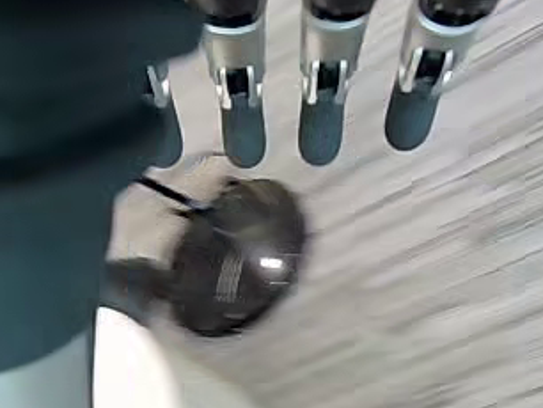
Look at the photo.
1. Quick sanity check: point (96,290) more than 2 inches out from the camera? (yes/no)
Yes.
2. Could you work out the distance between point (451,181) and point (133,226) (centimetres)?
65.8 centimetres.
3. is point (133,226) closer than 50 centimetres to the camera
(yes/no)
No.
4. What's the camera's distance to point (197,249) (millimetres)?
1055 millimetres.
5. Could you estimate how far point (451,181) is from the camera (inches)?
34.4 inches.
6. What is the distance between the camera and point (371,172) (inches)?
37.8 inches.
